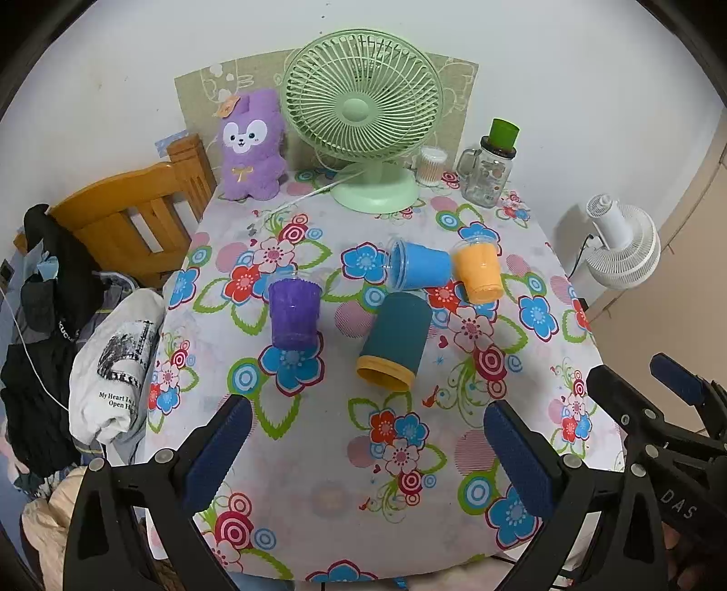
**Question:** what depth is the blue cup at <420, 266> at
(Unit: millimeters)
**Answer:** 354mm.

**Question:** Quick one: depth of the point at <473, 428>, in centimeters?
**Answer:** 30.4cm.

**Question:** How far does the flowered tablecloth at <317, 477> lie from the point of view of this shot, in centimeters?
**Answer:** 27.3cm.

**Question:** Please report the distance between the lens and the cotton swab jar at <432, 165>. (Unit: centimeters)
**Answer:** 49.9cm.

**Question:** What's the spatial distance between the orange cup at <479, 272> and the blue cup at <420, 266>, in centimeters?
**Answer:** 8.6cm.

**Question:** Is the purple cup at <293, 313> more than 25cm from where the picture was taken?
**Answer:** Yes.

